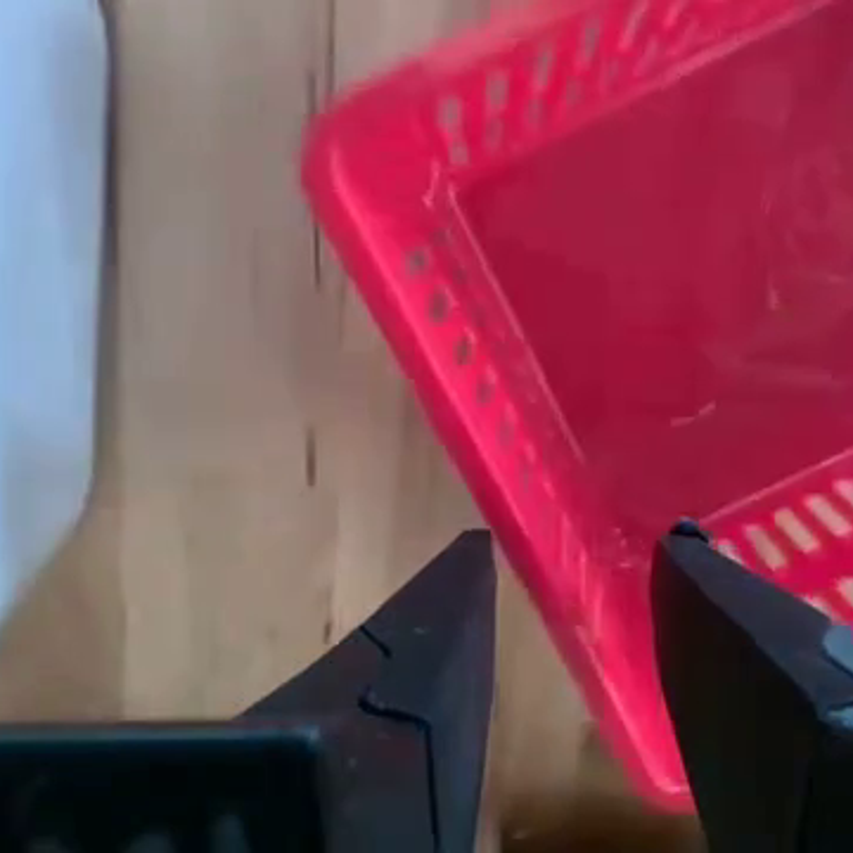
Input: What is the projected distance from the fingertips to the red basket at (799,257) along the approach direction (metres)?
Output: 0.060 m
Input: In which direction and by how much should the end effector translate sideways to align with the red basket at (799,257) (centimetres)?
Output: right 4.8 cm
